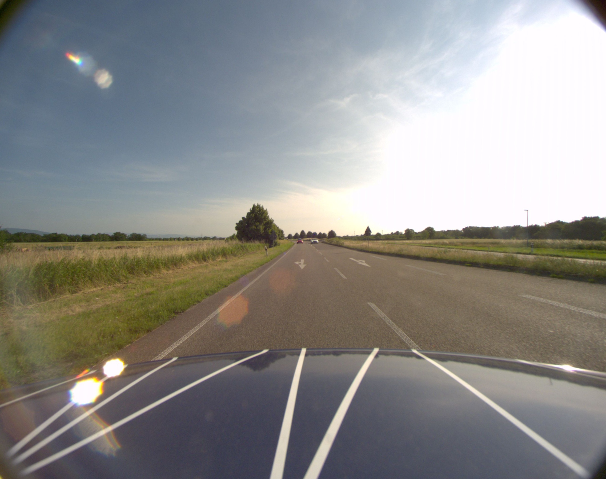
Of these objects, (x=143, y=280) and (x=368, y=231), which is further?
(x=368, y=231)

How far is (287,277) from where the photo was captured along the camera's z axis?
30.5 feet

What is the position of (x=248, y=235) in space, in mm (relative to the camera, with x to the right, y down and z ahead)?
(-10803, -895, 42457)

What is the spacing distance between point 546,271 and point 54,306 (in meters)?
14.7

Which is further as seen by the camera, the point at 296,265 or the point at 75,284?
the point at 296,265

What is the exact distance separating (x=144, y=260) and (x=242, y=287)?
5.85 metres

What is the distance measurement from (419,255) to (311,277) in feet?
27.6

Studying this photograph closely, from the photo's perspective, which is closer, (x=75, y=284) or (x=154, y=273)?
(x=75, y=284)

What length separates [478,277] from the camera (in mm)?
7980

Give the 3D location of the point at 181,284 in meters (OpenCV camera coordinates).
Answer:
(-4.60, 1.68, 8.08)

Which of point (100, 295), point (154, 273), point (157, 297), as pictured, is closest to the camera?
point (157, 297)

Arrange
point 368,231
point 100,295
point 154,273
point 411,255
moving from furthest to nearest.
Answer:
point 368,231 → point 411,255 → point 154,273 → point 100,295

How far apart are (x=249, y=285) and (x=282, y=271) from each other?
3162mm

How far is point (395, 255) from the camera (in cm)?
1598

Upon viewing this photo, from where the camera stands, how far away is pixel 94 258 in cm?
798

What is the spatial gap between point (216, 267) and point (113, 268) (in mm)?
5558

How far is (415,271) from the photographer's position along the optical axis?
32.4ft

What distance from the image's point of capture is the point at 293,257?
1885 cm

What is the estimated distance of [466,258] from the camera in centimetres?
1131

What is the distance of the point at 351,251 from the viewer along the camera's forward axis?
2360cm

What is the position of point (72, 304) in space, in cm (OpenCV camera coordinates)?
(-655, 185, 611)

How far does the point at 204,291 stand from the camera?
6444 millimetres

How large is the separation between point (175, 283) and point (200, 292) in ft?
9.08
